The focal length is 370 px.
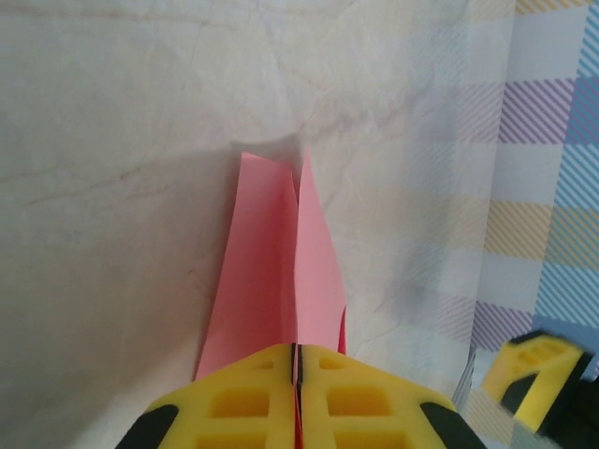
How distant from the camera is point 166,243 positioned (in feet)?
0.295

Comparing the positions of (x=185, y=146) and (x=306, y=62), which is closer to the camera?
(x=185, y=146)

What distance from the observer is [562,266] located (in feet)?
1.802

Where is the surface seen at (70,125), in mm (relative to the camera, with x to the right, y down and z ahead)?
(-42, -19, 68)

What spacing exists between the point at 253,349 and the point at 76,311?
6.0 cm

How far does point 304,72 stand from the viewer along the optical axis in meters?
0.124

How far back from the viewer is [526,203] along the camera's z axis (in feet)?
1.839

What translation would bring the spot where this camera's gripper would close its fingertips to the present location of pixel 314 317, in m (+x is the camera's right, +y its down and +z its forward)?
(0.007, 0.002, 0.057)

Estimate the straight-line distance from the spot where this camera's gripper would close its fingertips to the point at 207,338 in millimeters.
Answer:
29

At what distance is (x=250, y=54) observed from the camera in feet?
0.338

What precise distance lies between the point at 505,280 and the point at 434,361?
0.309 meters

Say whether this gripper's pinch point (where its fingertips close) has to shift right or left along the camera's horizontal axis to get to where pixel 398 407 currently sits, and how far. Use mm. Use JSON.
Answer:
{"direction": "right", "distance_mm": 17}

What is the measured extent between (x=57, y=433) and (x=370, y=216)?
15.0 centimetres

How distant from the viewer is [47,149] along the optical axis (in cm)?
6.6

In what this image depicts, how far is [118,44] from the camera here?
0.073m

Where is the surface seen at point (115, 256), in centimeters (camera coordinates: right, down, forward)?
(-3.9, 0.7, 8.0)

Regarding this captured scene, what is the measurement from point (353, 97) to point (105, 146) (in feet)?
0.356

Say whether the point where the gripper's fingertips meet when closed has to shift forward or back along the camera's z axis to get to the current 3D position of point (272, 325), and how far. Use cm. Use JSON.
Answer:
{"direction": "forward", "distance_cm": 3.4}

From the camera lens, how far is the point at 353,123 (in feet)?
0.516

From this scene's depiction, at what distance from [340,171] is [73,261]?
10.7 centimetres

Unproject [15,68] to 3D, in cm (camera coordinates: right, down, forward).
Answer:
(-4.6, -2.6, 6.0)

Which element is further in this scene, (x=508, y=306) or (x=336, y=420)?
(x=508, y=306)

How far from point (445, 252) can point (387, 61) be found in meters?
0.215

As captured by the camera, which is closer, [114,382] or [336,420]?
[336,420]

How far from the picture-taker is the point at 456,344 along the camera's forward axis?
1.525 ft

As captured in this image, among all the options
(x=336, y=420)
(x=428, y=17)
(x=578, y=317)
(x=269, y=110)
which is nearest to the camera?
(x=336, y=420)

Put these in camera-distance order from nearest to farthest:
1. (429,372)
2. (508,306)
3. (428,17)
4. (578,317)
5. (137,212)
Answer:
1. (137,212)
2. (428,17)
3. (429,372)
4. (578,317)
5. (508,306)
